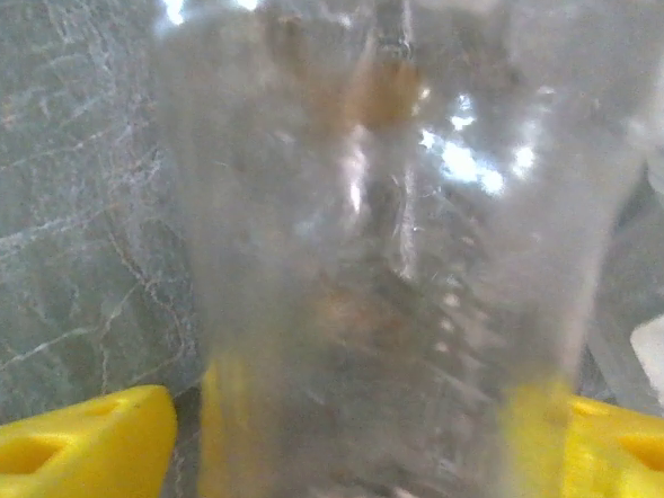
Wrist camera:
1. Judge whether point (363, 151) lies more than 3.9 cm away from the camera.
Yes
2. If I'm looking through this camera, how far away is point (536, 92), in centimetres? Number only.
9.9
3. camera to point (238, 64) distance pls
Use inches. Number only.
3.3
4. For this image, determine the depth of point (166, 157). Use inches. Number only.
3.3
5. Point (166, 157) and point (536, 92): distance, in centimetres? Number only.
8.2
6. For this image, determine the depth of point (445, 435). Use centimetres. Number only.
11.0
